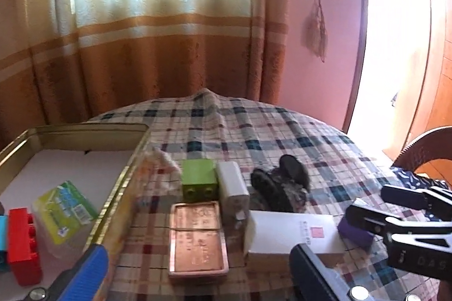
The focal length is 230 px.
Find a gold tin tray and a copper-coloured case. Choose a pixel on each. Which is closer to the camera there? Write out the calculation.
Gold tin tray: at (94, 136), depth ≈ 26.9 cm
Copper-coloured case: at (197, 238), depth ≈ 17.0 cm
Comparison: 17.0 < 26.9
Answer: copper-coloured case
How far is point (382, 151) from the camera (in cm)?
132.8
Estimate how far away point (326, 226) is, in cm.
16.1
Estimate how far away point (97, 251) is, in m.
0.097
